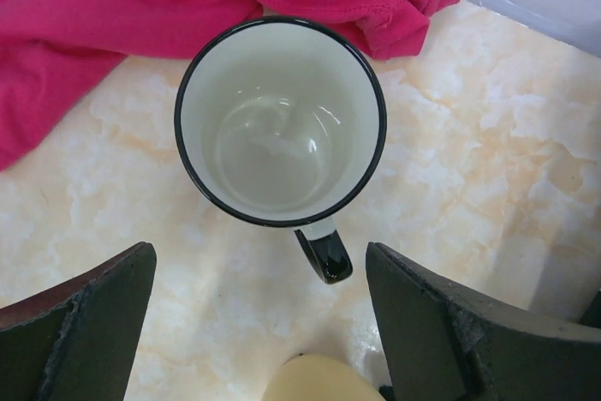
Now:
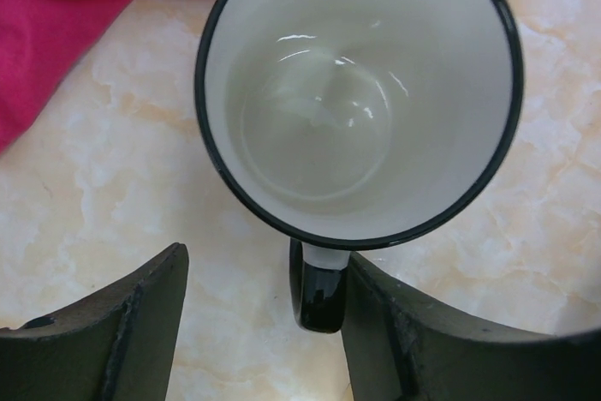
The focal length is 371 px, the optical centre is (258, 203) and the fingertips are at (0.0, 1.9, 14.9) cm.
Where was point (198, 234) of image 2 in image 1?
[160, 239]
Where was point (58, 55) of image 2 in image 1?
[65, 95]
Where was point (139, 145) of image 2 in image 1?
[121, 166]
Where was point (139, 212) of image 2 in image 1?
[115, 219]
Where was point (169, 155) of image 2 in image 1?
[143, 175]
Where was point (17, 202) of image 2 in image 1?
[19, 205]
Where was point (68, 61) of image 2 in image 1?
[72, 100]
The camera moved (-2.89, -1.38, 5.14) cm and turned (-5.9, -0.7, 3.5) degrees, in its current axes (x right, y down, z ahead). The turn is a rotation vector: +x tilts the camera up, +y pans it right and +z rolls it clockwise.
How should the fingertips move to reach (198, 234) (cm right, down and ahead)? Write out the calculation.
Same point in image 1: (160, 239)
Lens distortion: small
Corrected for the turn = (160, 239) rotated by (5.9, 0.7, -3.5) degrees = (167, 206)
Shift in x = 167 - 198 = -31 px
Pixels from centre = 167 - 258 = -91 px
Depth = (focal length · move right - pixels from centre · move ahead) / shift = (371 · (-2.89) - (-91) · 5.14) / (-31) = (-1072.19 - (-467.74)) / (-31) = -604.45 / (-31) = 19.5 cm
Right of the camera = (x - centre x) · depth / focal length = (198 - 258) · 19.5 / 371 = -3.2 cm
Down from the camera = (y - centre y) · depth / focal length = (234 - 203) · 19.5 / 371 = 1.6 cm
From the fingertips = (right, down, depth) - fingertips = (-3.2, 1.6, 19.5) - (0.0, 1.9, 14.9) = (-3.2, -0.3, 4.6) cm
Would the fingertips close on that exact spot? no
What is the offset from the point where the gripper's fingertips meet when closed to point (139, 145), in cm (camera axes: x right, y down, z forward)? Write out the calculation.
Same point in image 1: (121, 166)
Lens distortion: small
Corrected for the turn = (121, 166) rotated by (5.9, 0.7, -3.5) degrees = (121, 136)
Shift in x = 121 - 139 = -18 px
Pixels from centre = 121 - 258 = -137 px
Depth = (focal length · move right - pixels from centre · move ahead) / shift = (371 · (-2.89) - (-137) · 5.14) / (-18) = (-1072.19 - (-704.18)) / (-18) = -368.01 / (-18) = 20.4 cm
Right of the camera = (x - centre x) · depth / focal length = (139 - 258) · 20.4 / 371 = -6.5 cm
Down from the camera = (y - centre y) · depth / focal length = (145 - 203) · 20.4 / 371 = -3.2 cm
From the fingertips = (right, down, depth) - fingertips = (-6.5, -3.2, 20.4) - (0.0, 1.9, 14.9) = (-6.5, -5.1, 5.5) cm
Would the fingertips close on that exact spot? no
